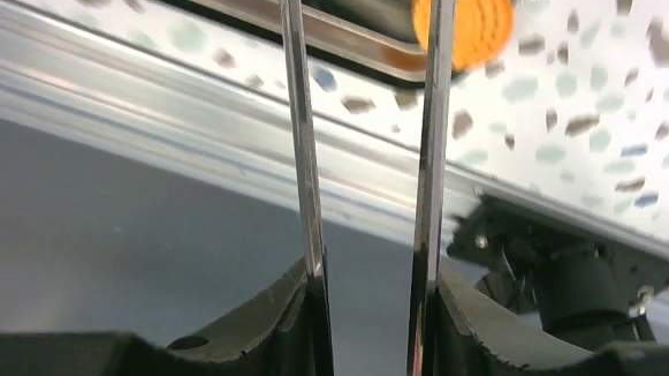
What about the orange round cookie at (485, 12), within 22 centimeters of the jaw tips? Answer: yep
